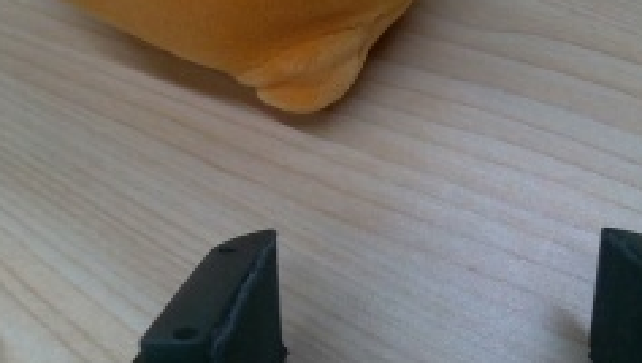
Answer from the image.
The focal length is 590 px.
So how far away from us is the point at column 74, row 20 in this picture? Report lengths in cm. around 16.7 cm
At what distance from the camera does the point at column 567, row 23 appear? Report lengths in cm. around 15.1 cm
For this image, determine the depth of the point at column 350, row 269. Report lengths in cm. around 11.6 cm
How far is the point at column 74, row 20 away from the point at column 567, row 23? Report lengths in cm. around 13.0 cm
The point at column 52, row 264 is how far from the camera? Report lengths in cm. around 12.3 cm
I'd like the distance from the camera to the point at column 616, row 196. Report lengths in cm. around 11.9 cm
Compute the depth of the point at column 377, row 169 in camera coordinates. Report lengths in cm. around 12.9 cm
